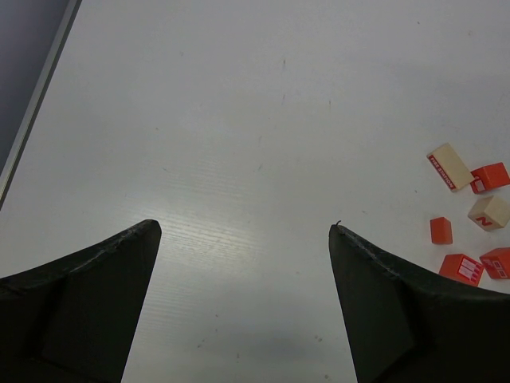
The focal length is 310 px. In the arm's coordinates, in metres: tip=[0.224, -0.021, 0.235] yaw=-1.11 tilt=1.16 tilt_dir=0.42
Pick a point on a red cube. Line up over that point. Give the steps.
Red cube: at (496, 259)
Where the gripper would land: (231, 260)
Error right in the image ≈ 0.313 m
Error up in the image ≈ 0.002 m
Image right, in the arm's axes = (cos(yaw), sin(yaw)) = (cos(-1.11), sin(-1.11)) = (0.445, -0.896)
Image up, in the arm's axes = (-sin(yaw), cos(yaw)) = (0.896, 0.445)
Move = error right × image right + error up × image up = 0.313 × (0.445, -0.896) + 0.002 × (0.896, 0.445) = (0.141, -0.280) m
New position = tip + move = (0.224, -0.021) + (0.141, -0.280) = (0.365, -0.301) m
Length of the move = √(0.141² + (-0.280)²) = 0.313 m
Lined up before moving (within 0.02 m)? 0.313 ≥ 0.02, so no
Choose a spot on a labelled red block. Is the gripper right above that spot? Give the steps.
Labelled red block: at (459, 267)
Where the gripper would land: (231, 260)
Error right in the image ≈ 0.260 m
Error up in the image ≈ -0.007 m
Image right, in the arm's axes = (cos(yaw), sin(yaw)) = (cos(-1.11), sin(-1.11)) = (0.445, -0.896)
Image up, in the arm's axes = (-sin(yaw), cos(yaw)) = (0.896, 0.445)
Move = error right × image right + error up × image up = 0.260 × (0.445, -0.896) + (-0.007) × (0.896, 0.445) = (0.109, -0.236) m
New position = tip + move = (0.224, -0.021) + (0.109, -0.236) = (0.333, -0.257) m
Length of the move = √(0.109² + (-0.236)²) = 0.260 m
Lined up (within 0.02 m)? 0.260 ≥ 0.02, so no
